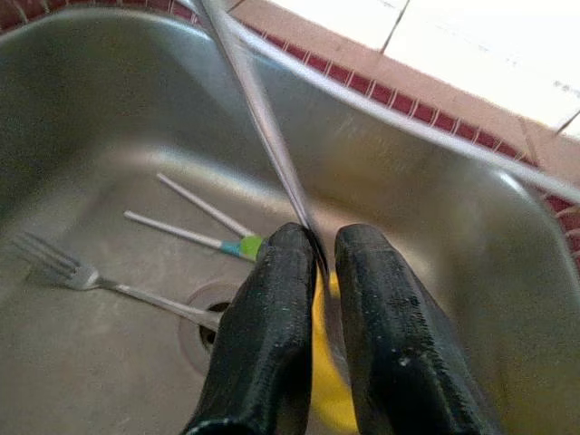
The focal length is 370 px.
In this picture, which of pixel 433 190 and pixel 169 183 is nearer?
pixel 433 190

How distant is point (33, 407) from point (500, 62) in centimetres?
45.3

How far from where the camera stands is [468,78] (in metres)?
0.342

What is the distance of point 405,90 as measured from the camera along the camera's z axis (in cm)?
32.7

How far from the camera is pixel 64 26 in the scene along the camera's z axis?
0.256 m

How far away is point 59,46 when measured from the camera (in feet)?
0.849

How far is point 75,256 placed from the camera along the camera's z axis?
0.988ft

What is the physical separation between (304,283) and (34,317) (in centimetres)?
27.8

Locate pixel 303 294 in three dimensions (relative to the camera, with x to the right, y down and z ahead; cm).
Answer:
(0.2, 1.5, 6.7)

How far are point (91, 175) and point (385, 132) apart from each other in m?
0.267

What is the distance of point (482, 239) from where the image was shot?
311 millimetres

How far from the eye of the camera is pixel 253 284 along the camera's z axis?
0.070 meters

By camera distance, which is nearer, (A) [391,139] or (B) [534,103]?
(A) [391,139]

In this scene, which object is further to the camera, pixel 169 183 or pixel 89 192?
pixel 169 183

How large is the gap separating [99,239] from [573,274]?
365 mm

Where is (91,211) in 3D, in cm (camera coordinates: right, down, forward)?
(-18.2, -0.1, 32.8)

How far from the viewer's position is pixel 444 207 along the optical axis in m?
0.325

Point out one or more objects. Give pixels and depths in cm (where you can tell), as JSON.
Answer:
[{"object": "fork", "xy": [63, 270], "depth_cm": 29.0}, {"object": "thin metal utensil", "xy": [258, 109]}]
